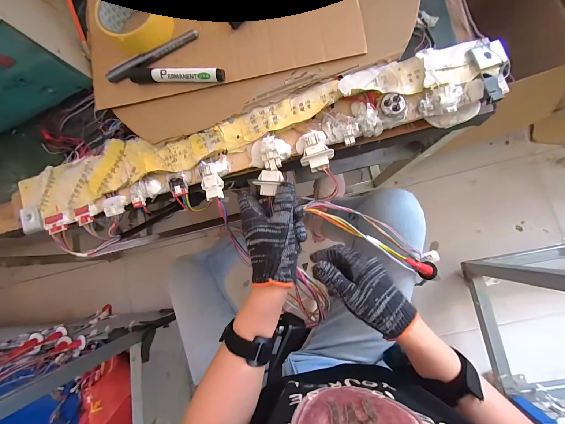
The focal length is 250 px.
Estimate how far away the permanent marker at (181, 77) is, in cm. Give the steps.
Edge pixels: (127, 75), (225, 75)
Real size parallel to the image plane ≈ 13.4 cm
Size in pixels = 225 - 127 = 98 px
Depth = focal length · real size / size in pixels = 250 · 13.4 / 98 = 34.2 cm
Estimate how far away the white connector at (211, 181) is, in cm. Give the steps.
Edge pixels: (207, 162), (212, 201)
Real size parallel to the image plane ≈ 5.0 cm
Size in pixels = √((212 - 207)² + (201 - 162)²) = 39 px
Depth = focal length · real size / size in pixels = 250 · 5.0 / 39 = 32.1 cm
